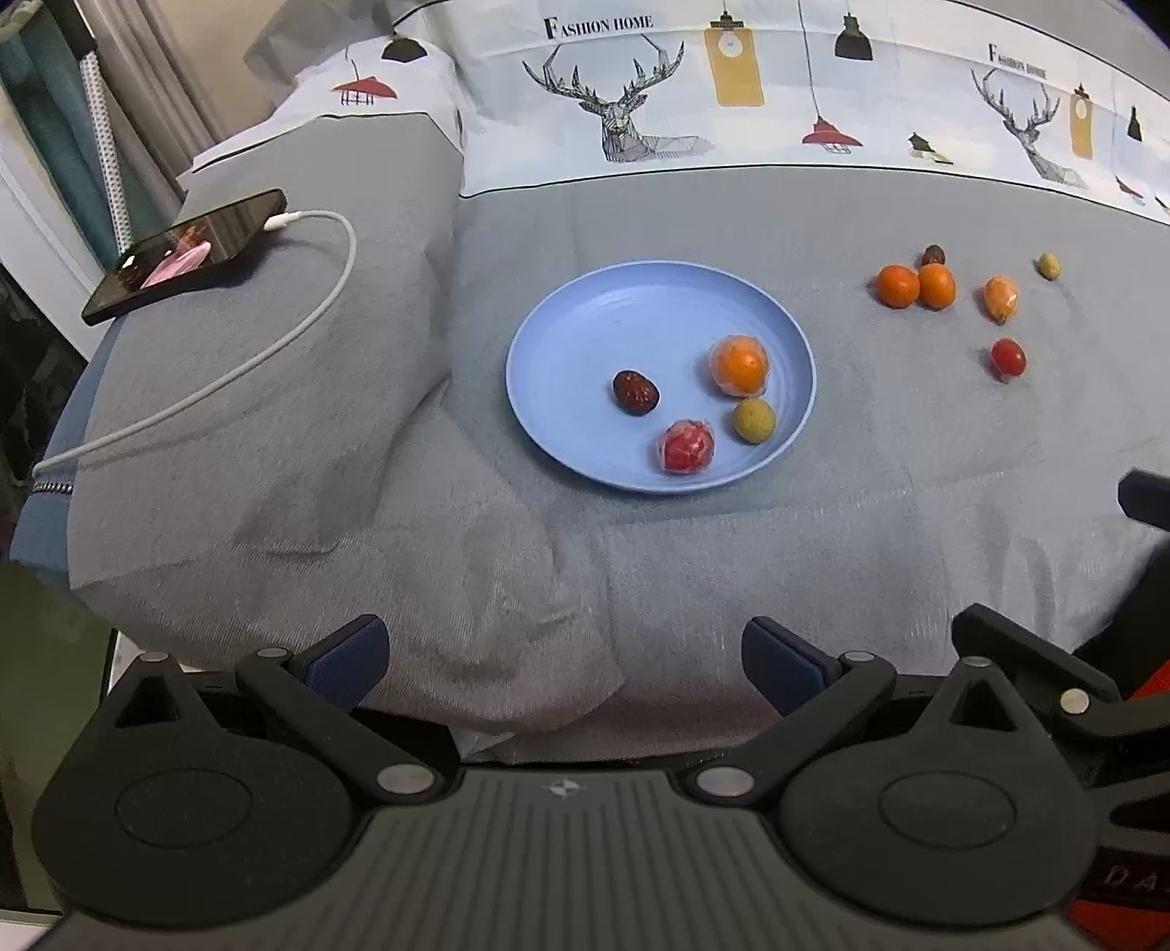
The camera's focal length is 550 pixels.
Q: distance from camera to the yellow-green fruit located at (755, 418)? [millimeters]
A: Roughly 303 mm from the viewpoint.
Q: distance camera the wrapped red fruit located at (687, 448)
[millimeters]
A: That's 293 mm.
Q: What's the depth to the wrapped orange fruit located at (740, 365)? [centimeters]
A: Approximately 31.0 cm.
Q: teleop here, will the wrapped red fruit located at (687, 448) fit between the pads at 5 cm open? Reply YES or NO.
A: YES
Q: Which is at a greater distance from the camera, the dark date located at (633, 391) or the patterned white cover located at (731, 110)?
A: The patterned white cover.
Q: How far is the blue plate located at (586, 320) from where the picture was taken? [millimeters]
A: That's 374 mm.
